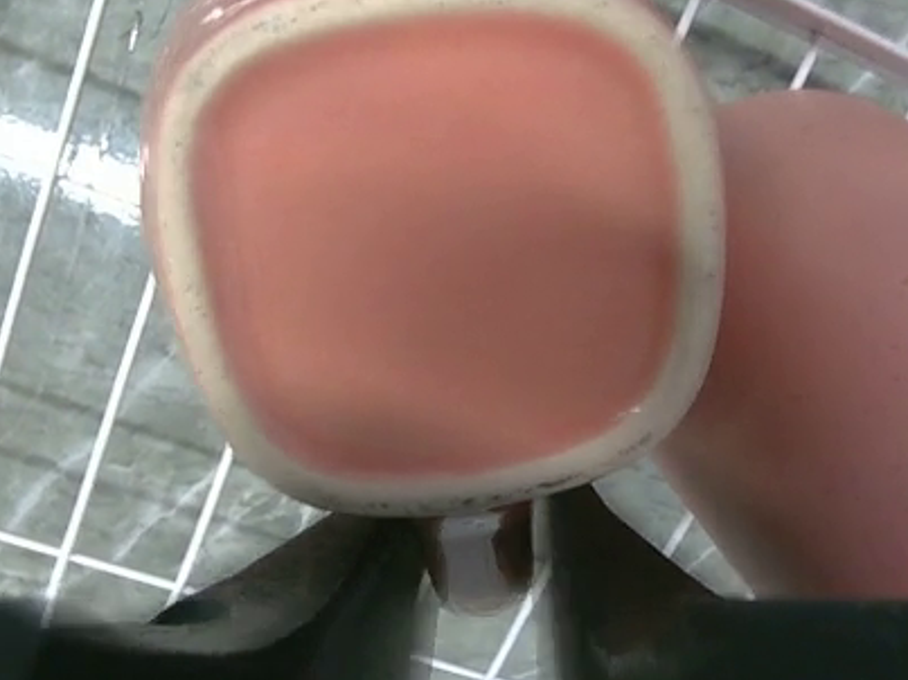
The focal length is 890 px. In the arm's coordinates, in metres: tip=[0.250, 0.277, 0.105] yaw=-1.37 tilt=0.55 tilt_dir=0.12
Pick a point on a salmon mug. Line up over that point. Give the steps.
Salmon mug: at (435, 239)
Going straight down, the gripper lands at: (485, 453)
Error right in the image ≈ -0.004 m
Error up in the image ≈ 0.048 m
Image right, in the arm's axes = (cos(yaw), sin(yaw)) = (cos(-1.37), sin(-1.37)) = (0.199, -0.980)
Image up, in the arm's axes = (-sin(yaw), cos(yaw)) = (0.980, 0.199)
Move = error right × image right + error up × image up = -0.004 × (0.199, -0.980) + 0.048 × (0.980, 0.199) = (0.046, 0.013) m
Target = tip + move = (0.250, 0.277) + (0.046, 0.013) = (0.296, 0.290) m
Distance to move = √(0.046² + 0.013²) = 0.048 m
Lined up before the move (within 0.02 m)? 0.048 ≥ 0.02, so no
